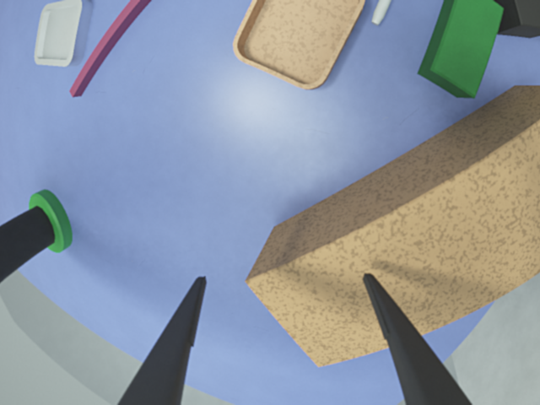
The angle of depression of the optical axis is 64°.
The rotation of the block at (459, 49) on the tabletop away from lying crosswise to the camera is 69°.
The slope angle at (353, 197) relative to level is 90°.
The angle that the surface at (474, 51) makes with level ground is 0°.
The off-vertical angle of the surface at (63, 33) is 90°.
